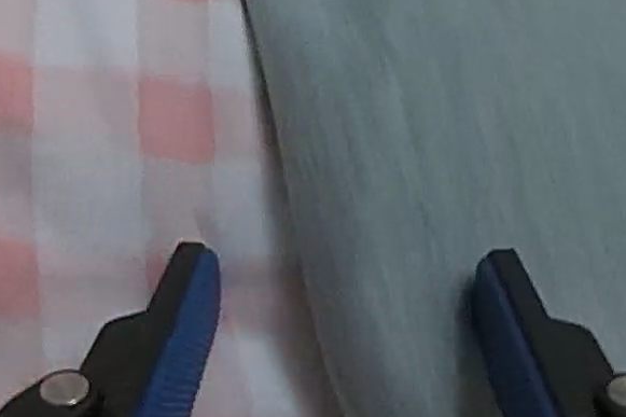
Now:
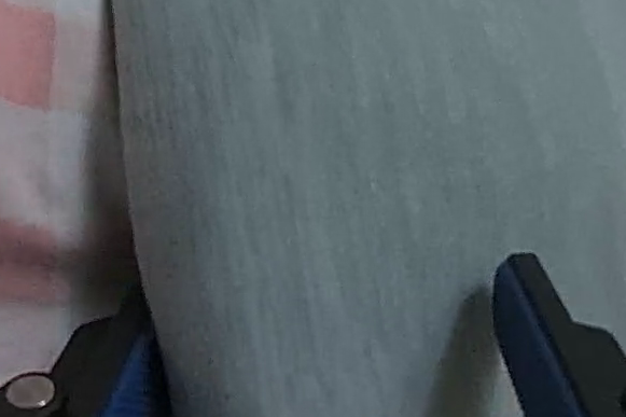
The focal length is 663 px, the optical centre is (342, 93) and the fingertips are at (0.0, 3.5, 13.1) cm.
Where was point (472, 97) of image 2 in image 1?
[579, 94]
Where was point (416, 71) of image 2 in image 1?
[524, 79]
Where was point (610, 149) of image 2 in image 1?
out of view
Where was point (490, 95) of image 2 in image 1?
[597, 89]
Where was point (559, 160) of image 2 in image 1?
out of view
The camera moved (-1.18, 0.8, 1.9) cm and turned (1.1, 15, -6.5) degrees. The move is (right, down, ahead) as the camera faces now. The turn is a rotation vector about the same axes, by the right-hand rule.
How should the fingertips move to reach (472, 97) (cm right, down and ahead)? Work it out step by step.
Match in image 1: (579, 94)
Lens distortion: too large to triangulate
Depth by eye ≈ 13.4 cm
Right of the camera = (x - centre x) · depth / focal length = (472 - 342) · 13.4 / 663 = 2.6 cm
Down from the camera = (y - centre y) · depth / focal length = (97 - 93) · 13.4 / 663 = 0.1 cm
From the fingertips = (right, down, depth) - fingertips = (2.6, 0.1, 13.4) - (0.0, 3.5, 13.1) = (2.6, -3.4, 0.3) cm
Between the fingers? no
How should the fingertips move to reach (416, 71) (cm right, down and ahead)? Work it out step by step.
Match in image 1: (524, 79)
Lens distortion: too large to triangulate
Depth by eye ≈ 12.6 cm
Right of the camera = (x - centre x) · depth / focal length = (416 - 342) · 12.6 / 663 = 1.4 cm
Down from the camera = (y - centre y) · depth / focal length = (71 - 93) · 12.6 / 663 = -0.4 cm
From the fingertips = (right, down, depth) - fingertips = (1.4, -0.4, 12.6) - (0.0, 3.5, 13.1) = (1.4, -3.9, -0.5) cm
Between the fingers? no
